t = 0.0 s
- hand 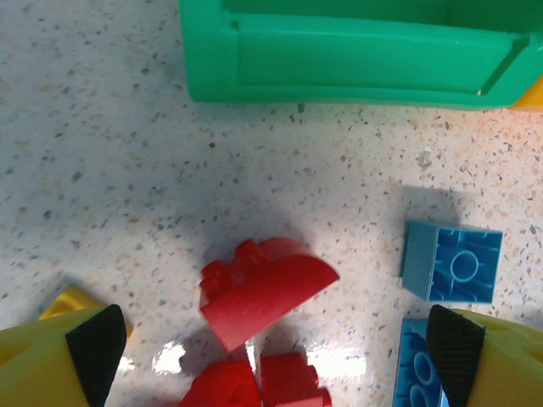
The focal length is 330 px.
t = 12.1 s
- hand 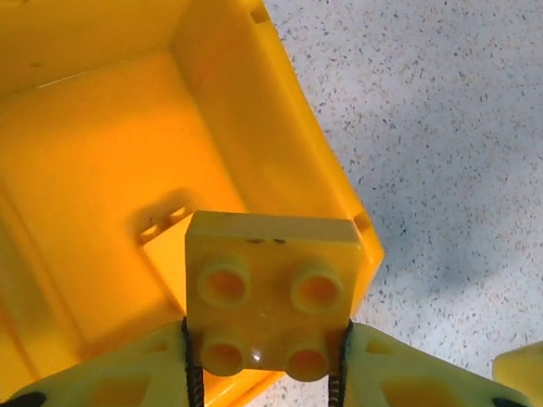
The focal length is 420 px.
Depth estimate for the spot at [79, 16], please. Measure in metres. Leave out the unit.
0.143

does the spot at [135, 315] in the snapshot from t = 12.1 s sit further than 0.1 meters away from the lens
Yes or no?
Yes

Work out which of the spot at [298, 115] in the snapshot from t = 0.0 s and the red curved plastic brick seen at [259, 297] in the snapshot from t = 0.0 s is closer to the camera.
red curved plastic brick seen at [259, 297] in the snapshot from t = 0.0 s

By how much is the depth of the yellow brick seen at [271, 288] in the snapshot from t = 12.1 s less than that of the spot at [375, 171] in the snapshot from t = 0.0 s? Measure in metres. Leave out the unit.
0.070

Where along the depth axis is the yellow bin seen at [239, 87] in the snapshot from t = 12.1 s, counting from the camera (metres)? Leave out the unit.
0.173

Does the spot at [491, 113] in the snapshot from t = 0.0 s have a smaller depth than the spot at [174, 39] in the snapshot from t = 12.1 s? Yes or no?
Yes

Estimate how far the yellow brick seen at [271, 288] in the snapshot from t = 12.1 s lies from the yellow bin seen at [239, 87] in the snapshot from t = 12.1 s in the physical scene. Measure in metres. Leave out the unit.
0.113

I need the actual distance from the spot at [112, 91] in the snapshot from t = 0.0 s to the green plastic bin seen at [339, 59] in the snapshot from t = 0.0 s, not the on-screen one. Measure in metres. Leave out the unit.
0.087

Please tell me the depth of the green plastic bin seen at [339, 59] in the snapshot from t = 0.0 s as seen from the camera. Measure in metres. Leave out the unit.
0.103

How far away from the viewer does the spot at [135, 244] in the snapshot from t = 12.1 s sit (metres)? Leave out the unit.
0.197

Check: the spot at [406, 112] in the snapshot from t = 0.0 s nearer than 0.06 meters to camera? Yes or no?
No

